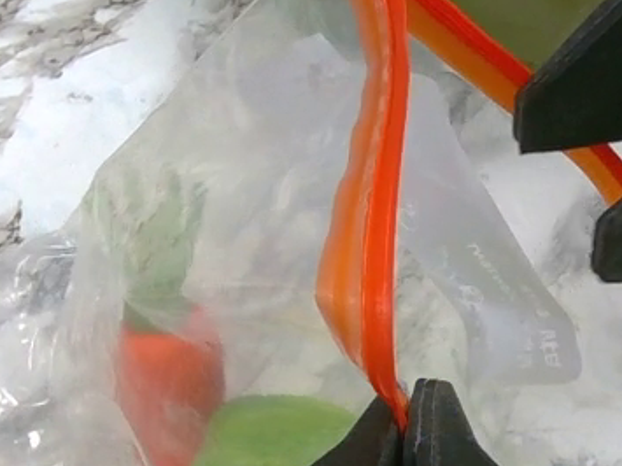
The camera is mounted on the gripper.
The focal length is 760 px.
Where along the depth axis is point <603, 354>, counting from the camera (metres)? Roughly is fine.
Roughly 0.43 metres.
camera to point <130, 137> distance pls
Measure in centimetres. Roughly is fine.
Roughly 45 centimetres.
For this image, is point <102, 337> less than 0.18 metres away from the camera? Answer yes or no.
No.
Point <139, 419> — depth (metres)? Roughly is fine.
Roughly 0.35 metres.
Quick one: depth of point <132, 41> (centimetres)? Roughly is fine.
Roughly 47 centimetres.
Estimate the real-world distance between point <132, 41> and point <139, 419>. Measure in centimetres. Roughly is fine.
Roughly 23 centimetres.
